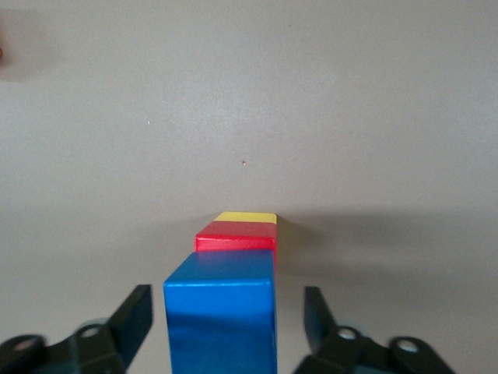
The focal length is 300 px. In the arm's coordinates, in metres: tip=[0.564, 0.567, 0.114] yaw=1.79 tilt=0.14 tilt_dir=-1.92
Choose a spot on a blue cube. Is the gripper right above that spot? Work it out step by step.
Blue cube: pixel (222, 312)
Going straight down, the gripper lands at: (231, 297)
Gap right in the picture ≈ 0.002 m
Gap up in the picture ≈ 0.007 m (as if seen from straight overhead; perspective puts the point's pixel below the landing spot)
Picture right, in the arm's axes = (cos(yaw), sin(yaw)) = (cos(1.79), sin(1.79)) = (-0.217, 0.976)
Picture up, in the arm's axes = (-sin(yaw), cos(yaw)) = (-0.976, -0.217)
Move = gap right * picture right + gap up * picture up = 0.002 * (-0.217, 0.976) + 0.007 * (-0.976, -0.217) = (-0.007, 0.000) m
Goal = tip + move = (0.564, 0.567) + (-0.007, 0.000) = (0.557, 0.567) m
Length of the move = sqrt((-0.007)^2 + 0.000^2) = 0.007 m
Lined up (within 0.02 m)? 0.007 < 0.02, so yes
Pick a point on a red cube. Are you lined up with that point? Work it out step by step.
Red cube: pixel (236, 234)
Going straight down, the gripper lands at: (231, 297)
Gap right in the picture ≈ -0.001 m
Gap up in the picture ≈ 0.031 m
Picture right, in the arm's axes = (cos(yaw), sin(yaw)) = (cos(1.79), sin(1.79)) = (-0.217, 0.976)
Picture up, in the arm's axes = (-sin(yaw), cos(yaw)) = (-0.976, -0.217)
Move = gap right * picture right + gap up * picture up = -0.001 * (-0.217, 0.976) + 0.031 * (-0.976, -0.217) = (-0.030, -0.008) m
Goal = tip + move = (0.564, 0.567) + (-0.030, -0.008) = (0.534, 0.559) m
Length of the move = sqrt((-0.030)^2 + (-0.008)^2) = 0.031 m
Lined up (within 0.02 m)? 0.031 >= 0.02, so no
